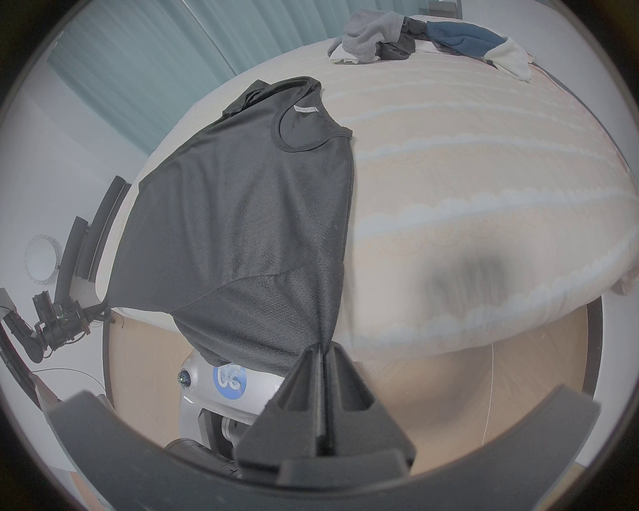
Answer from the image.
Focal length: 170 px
<question>The point at (238,133) or the point at (447,184), which one's closer?
[A] the point at (447,184) [B] the point at (238,133)</question>
<answer>A</answer>
<question>Work out whether the point at (468,298) or the point at (218,335) is the more distant one.
[A] the point at (218,335) [B] the point at (468,298)</question>
<answer>A</answer>
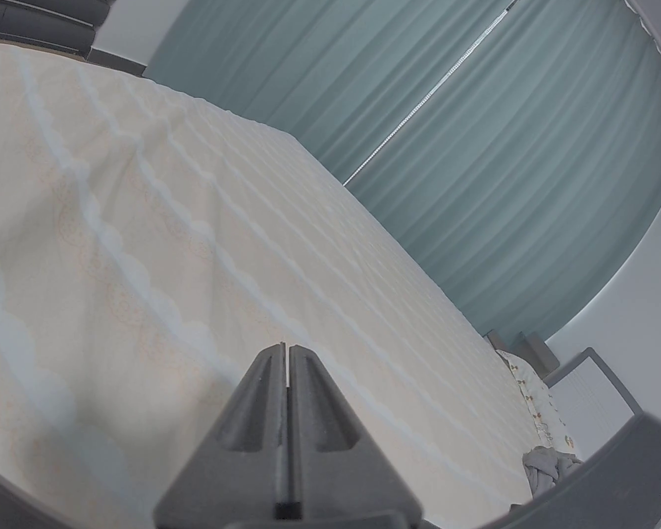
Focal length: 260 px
<question>The point at (223,115) or the point at (214,206), which one's closer?
[A] the point at (223,115) [B] the point at (214,206)</question>
<answer>B</answer>
<question>Work out whether the point at (394,119) or the point at (68,129) is the more distant one.
[A] the point at (68,129) [B] the point at (394,119)</question>
<answer>B</answer>
